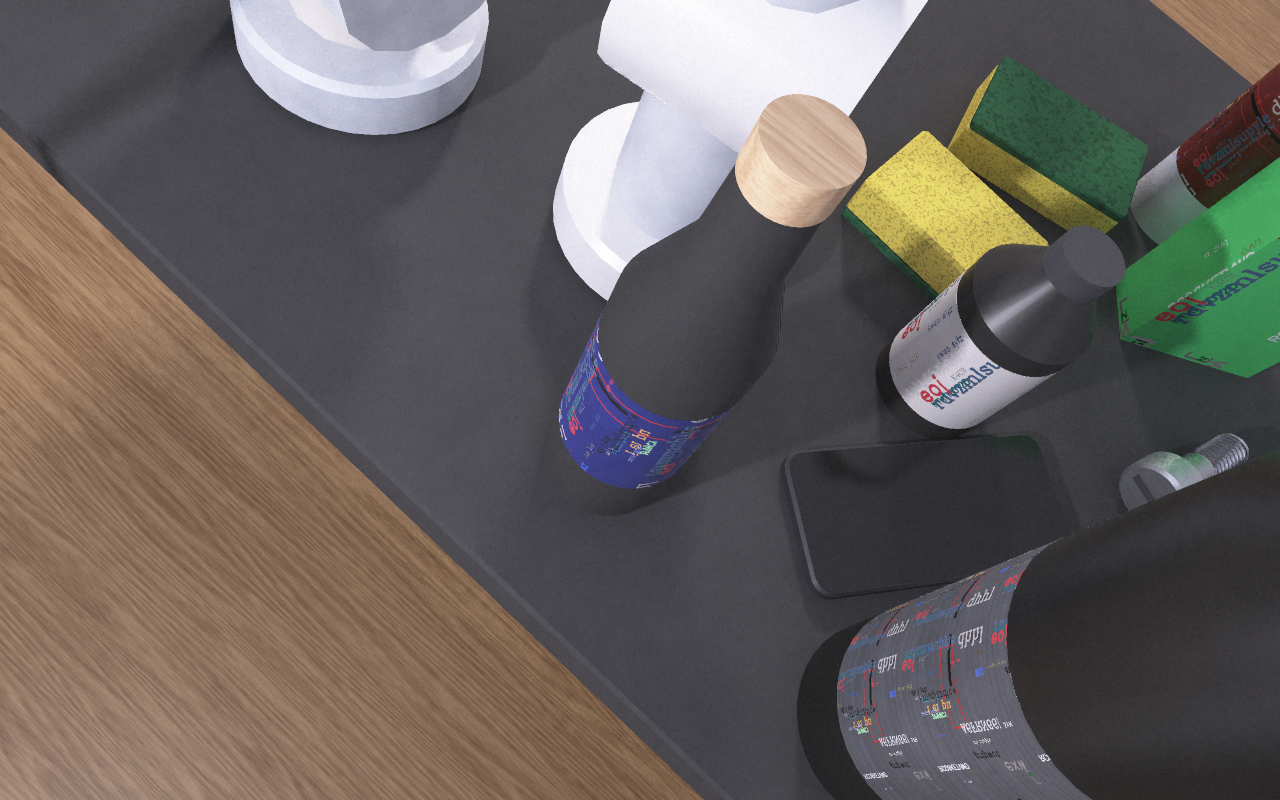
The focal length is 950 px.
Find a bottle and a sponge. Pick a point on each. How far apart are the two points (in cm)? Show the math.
Bottle: at (997, 332), depth ≈ 41.8 cm
Sponge: at (933, 215), depth ≈ 51.9 cm
Difference across the image ≈ 7.1 cm
Depth difference = 51.9 - 41.8 = 10.1 cm
Total distance = √(difference across the image² + depth difference²) = √(7.1² + 10.1²) = 12.3 cm
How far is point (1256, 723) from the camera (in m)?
0.21
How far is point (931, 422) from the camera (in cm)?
48.5
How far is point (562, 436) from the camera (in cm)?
39.9
